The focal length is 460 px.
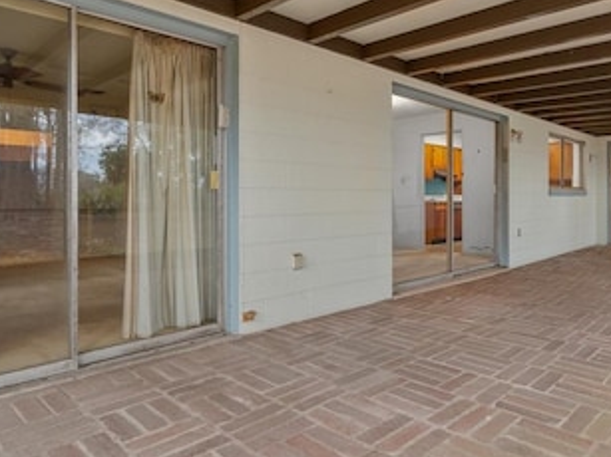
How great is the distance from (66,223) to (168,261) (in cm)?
68

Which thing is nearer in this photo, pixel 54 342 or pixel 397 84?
pixel 54 342

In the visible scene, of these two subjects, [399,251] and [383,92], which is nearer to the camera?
[383,92]

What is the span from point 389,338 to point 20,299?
226 cm

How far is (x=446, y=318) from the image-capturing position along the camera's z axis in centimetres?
374

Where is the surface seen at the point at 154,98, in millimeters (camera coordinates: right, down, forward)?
(-960, -886, 3292)

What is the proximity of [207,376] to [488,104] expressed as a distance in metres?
4.93

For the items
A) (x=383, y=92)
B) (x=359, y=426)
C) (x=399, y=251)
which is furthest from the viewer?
(x=399, y=251)

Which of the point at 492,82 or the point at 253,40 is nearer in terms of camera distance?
the point at 253,40

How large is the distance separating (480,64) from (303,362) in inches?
136

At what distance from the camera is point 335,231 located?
13.5 ft

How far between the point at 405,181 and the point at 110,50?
6164 mm

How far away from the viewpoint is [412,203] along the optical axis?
840 centimetres

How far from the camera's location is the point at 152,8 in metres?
3.13

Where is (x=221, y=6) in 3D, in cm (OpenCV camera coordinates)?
(-54, -158, 335)

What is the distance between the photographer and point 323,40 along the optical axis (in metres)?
3.81

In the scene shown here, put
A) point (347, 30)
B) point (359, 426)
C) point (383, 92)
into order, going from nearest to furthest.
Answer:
1. point (359, 426)
2. point (347, 30)
3. point (383, 92)

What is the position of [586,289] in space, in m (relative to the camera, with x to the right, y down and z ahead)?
(3.16, 0.68, 4.68)

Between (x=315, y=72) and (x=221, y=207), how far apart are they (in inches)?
55.8

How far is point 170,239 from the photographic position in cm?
343

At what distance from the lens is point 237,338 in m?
3.47

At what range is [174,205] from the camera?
135 inches

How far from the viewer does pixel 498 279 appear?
5415mm
